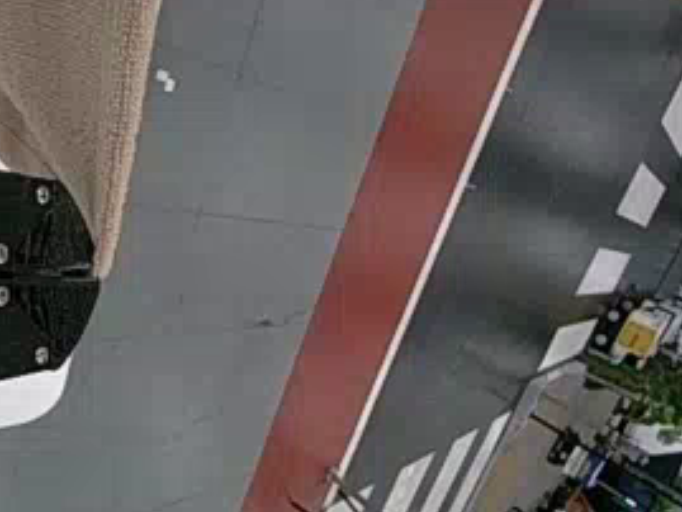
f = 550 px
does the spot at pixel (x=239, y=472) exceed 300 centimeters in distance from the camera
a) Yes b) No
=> b
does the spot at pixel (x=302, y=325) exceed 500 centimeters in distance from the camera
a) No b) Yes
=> a
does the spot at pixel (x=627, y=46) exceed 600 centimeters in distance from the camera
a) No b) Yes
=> a
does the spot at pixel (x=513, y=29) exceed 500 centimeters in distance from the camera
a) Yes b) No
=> b
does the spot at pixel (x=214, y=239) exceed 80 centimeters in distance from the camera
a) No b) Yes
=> b
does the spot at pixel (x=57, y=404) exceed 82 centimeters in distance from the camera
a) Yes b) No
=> a
